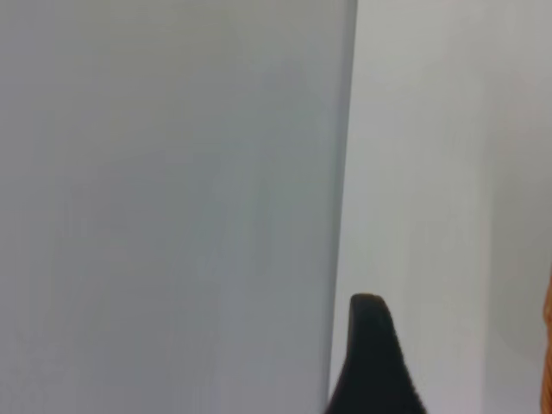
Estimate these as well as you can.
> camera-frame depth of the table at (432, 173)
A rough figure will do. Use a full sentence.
The table at (432, 173) sits 51 centimeters from the camera.
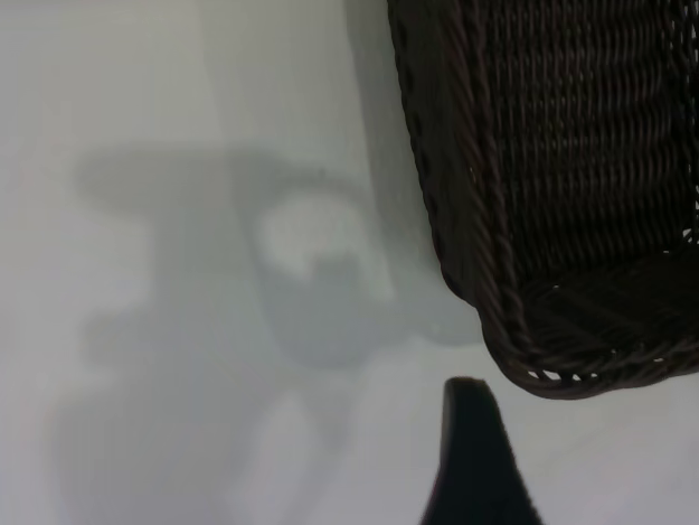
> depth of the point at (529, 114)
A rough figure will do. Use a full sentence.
The point at (529, 114) sits 35 centimeters from the camera.
